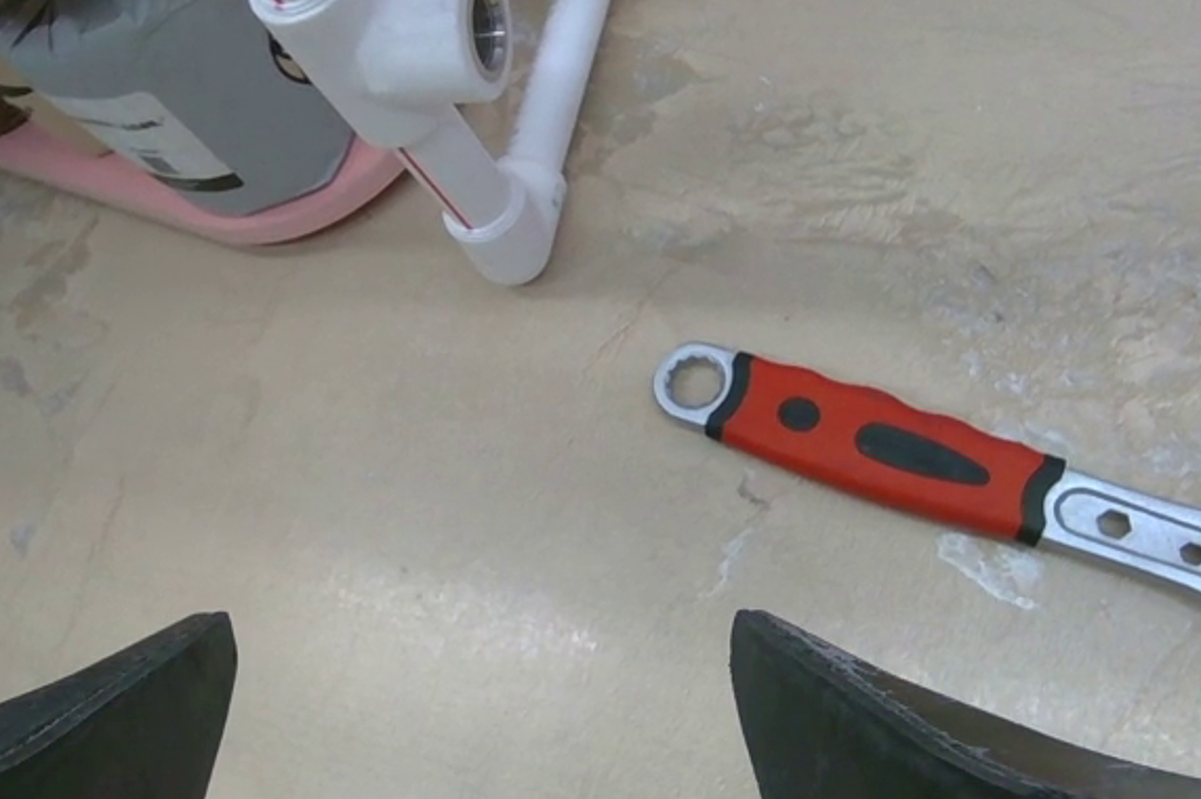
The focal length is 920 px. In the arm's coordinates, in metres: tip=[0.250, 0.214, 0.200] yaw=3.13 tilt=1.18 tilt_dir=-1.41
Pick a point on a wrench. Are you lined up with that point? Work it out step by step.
Wrench: at (909, 459)
Where the gripper would land if lowered vertically: (693, 712)
Gap right in the image ~ 0.080 m
Gap up in the image ~ 0.074 m
Image right, in the arm's axes = (cos(yaw), sin(yaw)) = (cos(3.13), sin(3.13)) = (-1.000, 0.012)
Image up, in the arm's axes = (-sin(yaw), cos(yaw)) = (-0.012, -1.000)
Move = gap right * image right + gap up * image up = 0.080 * (-1.000, 0.012) + 0.074 * (-0.012, -1.000) = (-0.081, -0.073) m
Target = tip + move = (0.250, 0.214) + (-0.081, -0.073) = (0.169, 0.141) m
Length of the move = sqrt((-0.081)**2 + (-0.073)**2) = 0.109 m
Lined up (within 0.02 m)? 0.109 >= 0.02, so no
